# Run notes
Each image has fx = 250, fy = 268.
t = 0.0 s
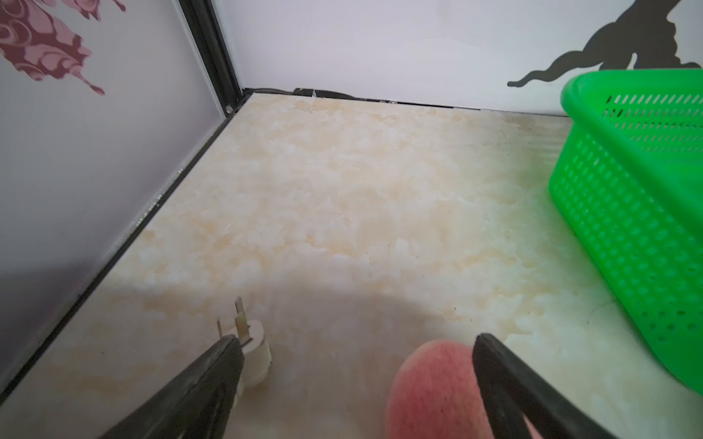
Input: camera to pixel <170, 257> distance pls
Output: 21.2 centimetres.
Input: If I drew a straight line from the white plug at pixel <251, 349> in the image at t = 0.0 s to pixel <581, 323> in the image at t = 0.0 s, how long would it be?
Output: 23.1 centimetres.
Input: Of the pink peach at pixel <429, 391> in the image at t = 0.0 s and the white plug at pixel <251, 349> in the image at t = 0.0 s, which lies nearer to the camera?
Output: The pink peach.
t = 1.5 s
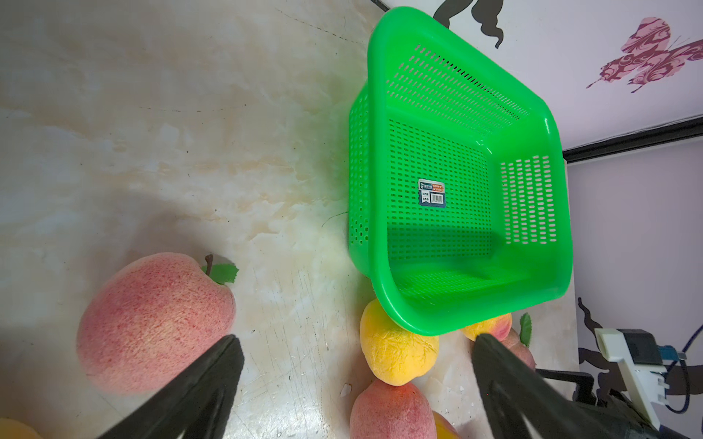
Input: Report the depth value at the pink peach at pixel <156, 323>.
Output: 12.5 centimetres.
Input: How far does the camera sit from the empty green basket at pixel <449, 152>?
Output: 37.3 centimetres.
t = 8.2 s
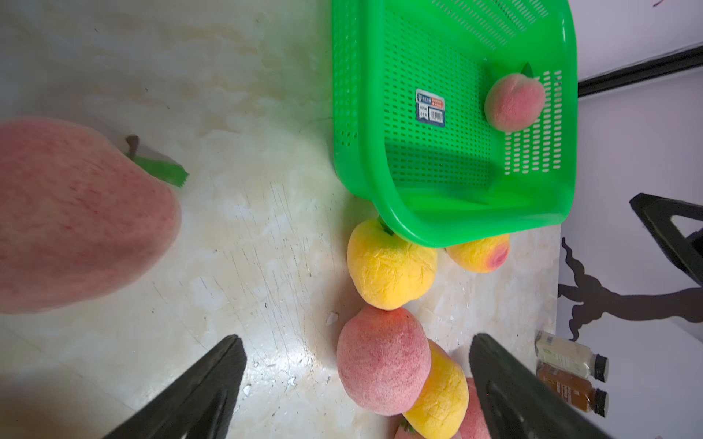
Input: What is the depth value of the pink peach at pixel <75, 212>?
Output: 8.5 centimetres.
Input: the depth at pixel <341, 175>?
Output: 20.8 centimetres.
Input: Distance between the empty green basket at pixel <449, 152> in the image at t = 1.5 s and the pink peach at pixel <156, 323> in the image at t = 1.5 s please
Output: 37.5 centimetres.
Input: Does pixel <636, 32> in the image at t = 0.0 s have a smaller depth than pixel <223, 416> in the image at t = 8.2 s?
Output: No.
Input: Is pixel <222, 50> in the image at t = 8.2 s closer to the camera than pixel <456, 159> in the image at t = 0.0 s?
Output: Yes.
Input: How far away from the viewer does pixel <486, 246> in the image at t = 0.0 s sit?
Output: 22.3 centimetres.
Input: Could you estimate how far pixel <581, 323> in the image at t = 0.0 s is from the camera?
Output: 18.1 centimetres.
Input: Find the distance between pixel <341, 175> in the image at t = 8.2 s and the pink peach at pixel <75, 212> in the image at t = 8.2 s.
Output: 15.3 centimetres.
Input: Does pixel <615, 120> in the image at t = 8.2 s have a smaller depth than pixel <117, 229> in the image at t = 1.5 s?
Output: No.
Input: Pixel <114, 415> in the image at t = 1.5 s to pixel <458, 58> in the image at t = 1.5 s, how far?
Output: 39.8 centimetres.
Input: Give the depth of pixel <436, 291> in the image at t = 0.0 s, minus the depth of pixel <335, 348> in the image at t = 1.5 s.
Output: -5.2 centimetres.
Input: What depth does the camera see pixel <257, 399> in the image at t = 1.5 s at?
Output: 20.6 centimetres.
